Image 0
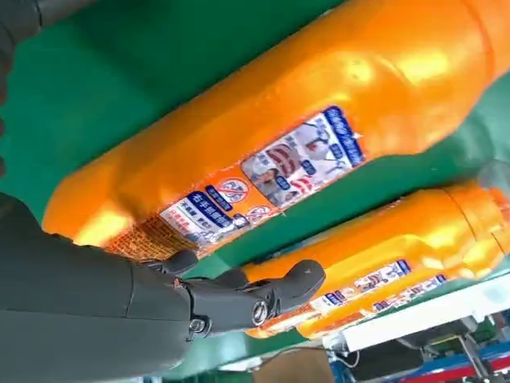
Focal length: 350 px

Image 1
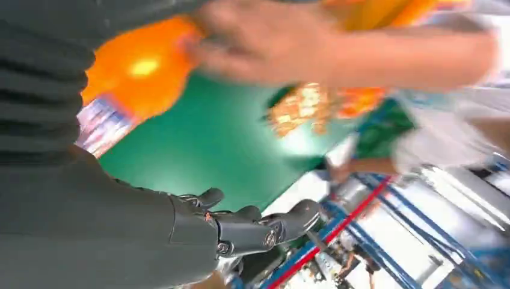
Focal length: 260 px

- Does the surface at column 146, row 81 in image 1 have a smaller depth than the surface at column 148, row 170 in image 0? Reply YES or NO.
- NO
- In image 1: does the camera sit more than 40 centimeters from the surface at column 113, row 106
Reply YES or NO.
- NO
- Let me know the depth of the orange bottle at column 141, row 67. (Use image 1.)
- 21.0 centimeters
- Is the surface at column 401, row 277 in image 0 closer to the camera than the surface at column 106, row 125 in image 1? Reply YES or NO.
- NO
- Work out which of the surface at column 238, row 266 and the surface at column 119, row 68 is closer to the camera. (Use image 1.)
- the surface at column 119, row 68
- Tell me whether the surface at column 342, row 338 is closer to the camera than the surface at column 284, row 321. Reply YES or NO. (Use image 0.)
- NO
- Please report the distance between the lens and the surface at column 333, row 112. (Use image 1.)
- 65.1 centimeters
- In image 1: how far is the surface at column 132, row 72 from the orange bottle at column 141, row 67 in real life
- 0.8 centimeters
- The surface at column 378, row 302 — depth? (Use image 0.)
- 38.7 centimeters
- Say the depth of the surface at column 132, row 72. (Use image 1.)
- 20.8 centimeters
